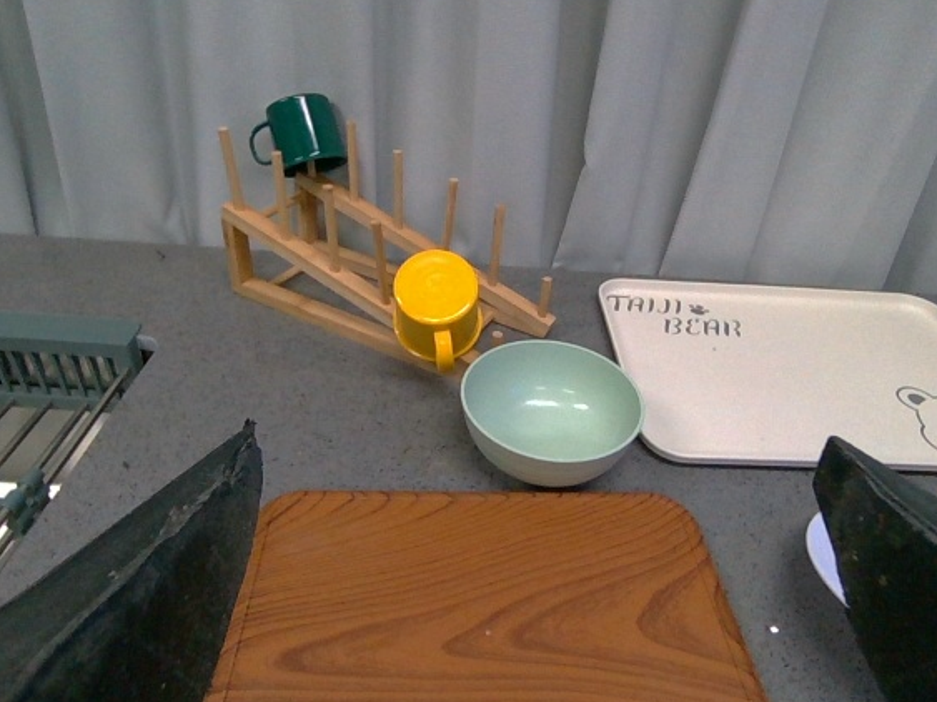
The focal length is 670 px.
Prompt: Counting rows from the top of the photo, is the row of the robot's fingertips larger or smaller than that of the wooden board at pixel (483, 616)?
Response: smaller

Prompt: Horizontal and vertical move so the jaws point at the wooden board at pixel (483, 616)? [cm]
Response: left 0.3cm, down 27.4cm

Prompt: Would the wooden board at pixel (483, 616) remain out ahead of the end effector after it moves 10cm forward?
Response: yes

